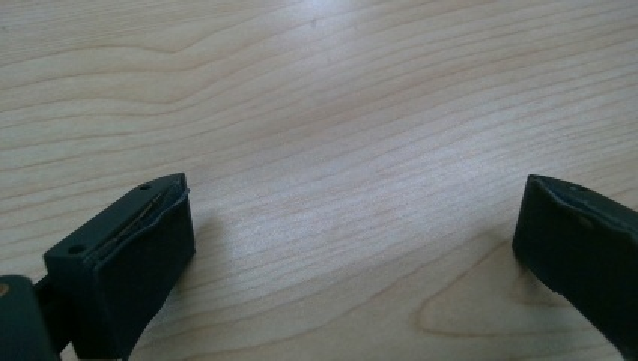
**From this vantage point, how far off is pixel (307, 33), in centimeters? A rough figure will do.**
13 cm

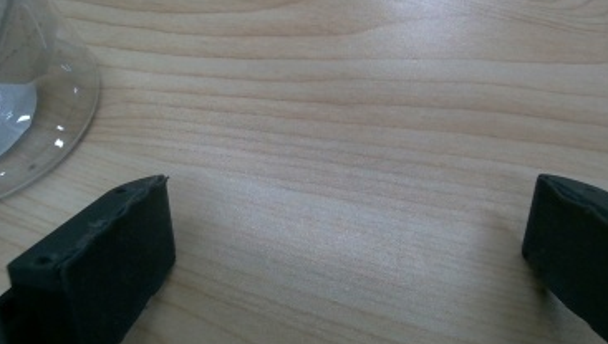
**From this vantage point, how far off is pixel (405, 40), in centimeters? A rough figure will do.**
13 cm

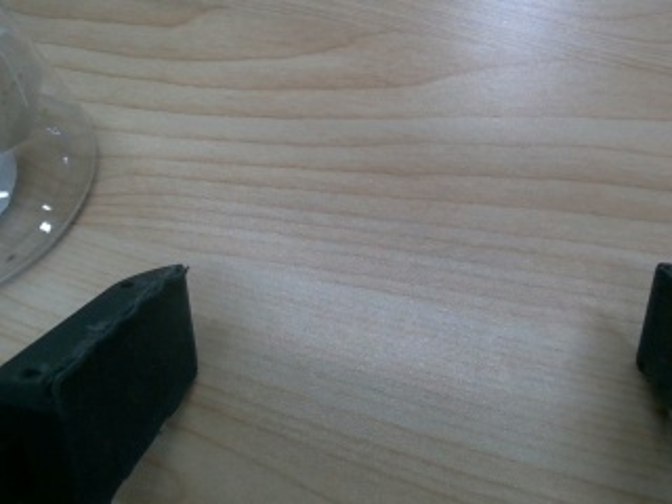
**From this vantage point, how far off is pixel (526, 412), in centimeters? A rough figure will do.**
9 cm

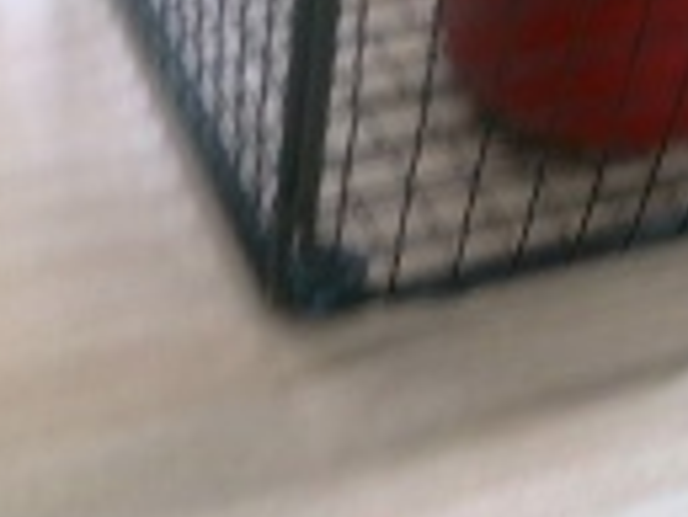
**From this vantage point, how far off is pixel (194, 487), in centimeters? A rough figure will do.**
19 cm

